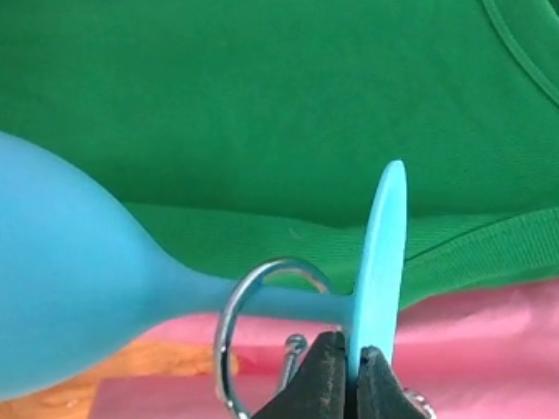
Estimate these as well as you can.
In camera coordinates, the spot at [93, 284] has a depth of 14.1 centimeters.
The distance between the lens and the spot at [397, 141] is 28.4 centimeters.
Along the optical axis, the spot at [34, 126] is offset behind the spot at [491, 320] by 5.9 centimeters.
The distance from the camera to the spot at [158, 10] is 33.4 centimeters.
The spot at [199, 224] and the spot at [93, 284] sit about 15.4 centimeters from each other.
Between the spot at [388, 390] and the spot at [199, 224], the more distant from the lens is the spot at [199, 224].
